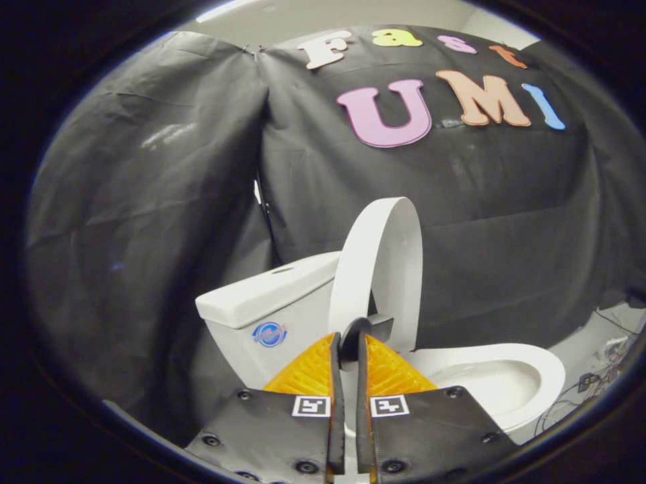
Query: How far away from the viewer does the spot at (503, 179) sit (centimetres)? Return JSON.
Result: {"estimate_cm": 50.4}
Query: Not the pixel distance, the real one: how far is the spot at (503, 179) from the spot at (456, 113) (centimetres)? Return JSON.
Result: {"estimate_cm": 29.6}
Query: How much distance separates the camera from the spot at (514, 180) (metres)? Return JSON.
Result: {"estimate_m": 0.488}
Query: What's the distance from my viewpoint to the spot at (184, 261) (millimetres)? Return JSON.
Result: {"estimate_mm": 434}
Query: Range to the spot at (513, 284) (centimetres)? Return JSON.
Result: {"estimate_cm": 53.1}
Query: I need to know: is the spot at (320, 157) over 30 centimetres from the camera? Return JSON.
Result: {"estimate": true}
